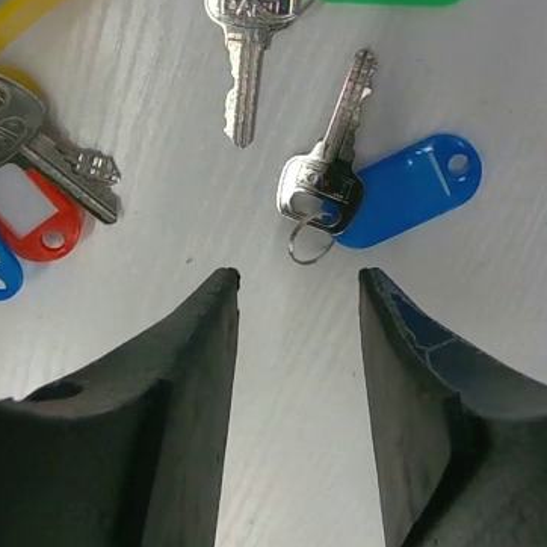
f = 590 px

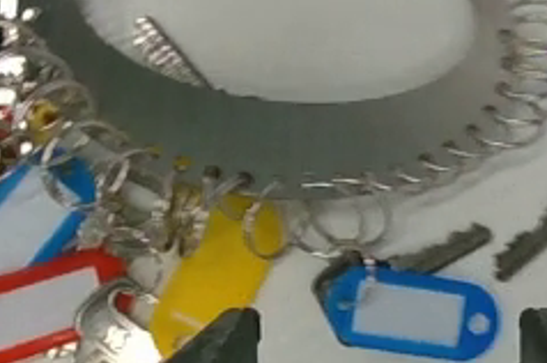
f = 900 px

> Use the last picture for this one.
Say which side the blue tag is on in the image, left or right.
right
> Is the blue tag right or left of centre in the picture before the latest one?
right
